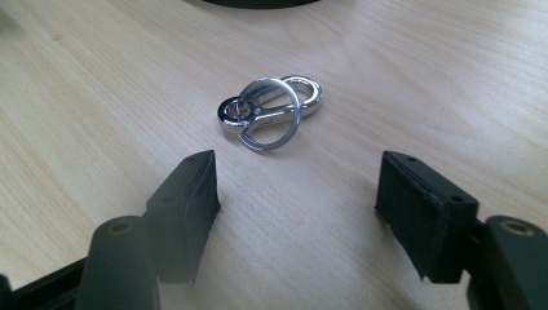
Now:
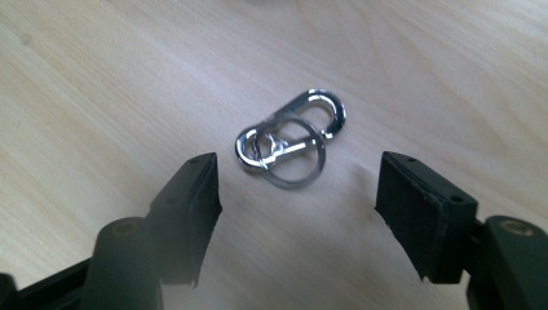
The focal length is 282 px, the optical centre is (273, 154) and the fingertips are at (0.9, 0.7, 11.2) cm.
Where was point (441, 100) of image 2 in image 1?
[409, 92]
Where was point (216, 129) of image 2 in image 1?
[204, 105]
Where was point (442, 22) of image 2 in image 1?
[405, 41]
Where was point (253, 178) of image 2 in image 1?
[234, 145]
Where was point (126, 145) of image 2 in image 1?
[118, 112]
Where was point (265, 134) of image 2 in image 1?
[247, 103]
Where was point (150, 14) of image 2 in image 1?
[163, 26]
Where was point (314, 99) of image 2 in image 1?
[293, 81]
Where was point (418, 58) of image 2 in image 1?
[386, 63]
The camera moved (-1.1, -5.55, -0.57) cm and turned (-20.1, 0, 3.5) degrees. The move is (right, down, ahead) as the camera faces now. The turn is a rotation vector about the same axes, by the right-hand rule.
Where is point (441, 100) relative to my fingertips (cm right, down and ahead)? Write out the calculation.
Same point in image 1: (409, 92)
Lens distortion: small
With the camera's turn undone = (409, 92) rotated by (20.1, 0, -3.5) degrees = (423, -36)
Shift in y = -36 - 100 = -136 px
Pixels from centre = -36 - 154 = -190 px
Depth = (focal length * move down - pixels from centre * move ahead) / shift = (282 * (-5.55) - (-190) * (-0.57)) / (-136) = (-1565.1 - 108.3) / (-136) = -1673.4 / (-136) = 12.3 cm
Right of the camera = (x - centre x) * depth / focal length = (441 - 273) * 12.3 / 282 = 7.3 cm
Down from the camera = (y - centre y) * depth / focal length = (100 - 154) * 12.3 / 282 = -2.4 cm
From the fingertips = (right, down, depth) - fingertips = (7.3, -2.4, 12.3) - (0.9, 0.7, 11.2) = (6.4, -3.1, 1.1) cm
Between the fingers? no
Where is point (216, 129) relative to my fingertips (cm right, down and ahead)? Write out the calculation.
Same point in image 1: (204, 105)
Lens distortion: small
With the camera's turn undone = (204, 105) rotated by (20.1, 0, -3.5) degrees = (188, -3)
Shift in y = -3 - 129 = -132 px
Pixels from centre = -3 - 154 = -157 px
Depth = (focal length * move down - pixels from centre * move ahead) / shift = (282 * (-5.55) - (-157) * (-0.57)) / (-132) = (-1565.1 - 89.49) / (-132) = -1654.59 / (-132) = 12.5 cm
Right of the camera = (x - centre x) * depth / focal length = (216 - 273) * 12.5 / 282 = -2.5 cm
Down from the camera = (y - centre y) * depth / focal length = (129 - 154) * 12.5 / 282 = -1.1 cm
From the fingertips = (right, down, depth) - fingertips = (-2.5, -1.1, 12.5) - (0.9, 0.7, 11.2) = (-3.4, -1.8, 1.3) cm
Between the fingers? no
